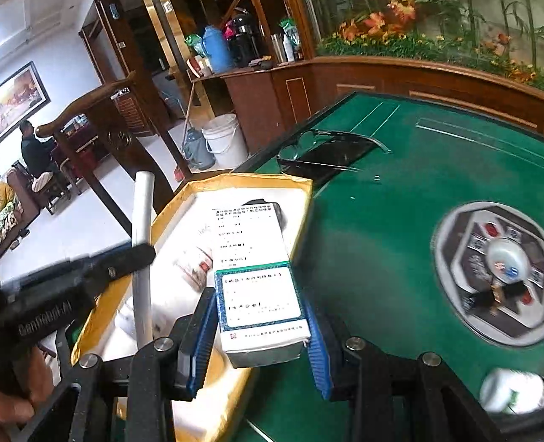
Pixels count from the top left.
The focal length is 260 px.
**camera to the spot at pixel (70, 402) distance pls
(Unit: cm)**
Approx. 4.3 cm.

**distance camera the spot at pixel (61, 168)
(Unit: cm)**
Approx. 249.3 cm.

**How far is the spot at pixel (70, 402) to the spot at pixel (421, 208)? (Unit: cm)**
Approx. 33.9 cm.

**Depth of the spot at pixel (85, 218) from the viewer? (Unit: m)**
Approx. 2.198 m.

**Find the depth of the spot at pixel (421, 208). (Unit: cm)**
Approx. 27.5 cm.

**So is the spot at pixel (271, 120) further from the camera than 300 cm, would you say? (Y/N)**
N.

